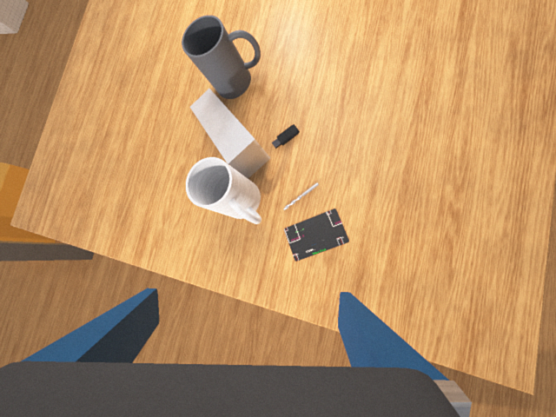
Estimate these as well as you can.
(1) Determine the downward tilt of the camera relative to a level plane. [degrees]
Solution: 71 degrees
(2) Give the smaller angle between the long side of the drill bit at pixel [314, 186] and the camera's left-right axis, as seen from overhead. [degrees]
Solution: 34 degrees
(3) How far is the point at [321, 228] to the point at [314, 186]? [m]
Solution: 0.065 meters
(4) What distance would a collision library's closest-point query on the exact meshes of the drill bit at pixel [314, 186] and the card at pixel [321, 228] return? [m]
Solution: 0.027 meters
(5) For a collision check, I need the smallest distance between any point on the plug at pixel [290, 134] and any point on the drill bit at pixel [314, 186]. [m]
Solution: 0.086 meters
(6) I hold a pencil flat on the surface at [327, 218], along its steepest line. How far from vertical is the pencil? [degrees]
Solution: 90 degrees
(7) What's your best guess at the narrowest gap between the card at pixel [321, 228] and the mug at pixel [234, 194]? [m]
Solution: 0.042 meters
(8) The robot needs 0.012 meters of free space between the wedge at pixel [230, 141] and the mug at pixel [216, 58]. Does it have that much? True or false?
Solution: false
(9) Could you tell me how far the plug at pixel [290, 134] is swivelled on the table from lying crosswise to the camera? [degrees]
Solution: 33 degrees
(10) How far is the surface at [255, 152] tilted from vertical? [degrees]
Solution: 0 degrees
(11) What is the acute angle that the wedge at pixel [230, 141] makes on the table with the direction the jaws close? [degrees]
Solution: 50 degrees
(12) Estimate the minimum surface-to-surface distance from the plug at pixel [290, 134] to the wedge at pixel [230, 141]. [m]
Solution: 0.016 meters
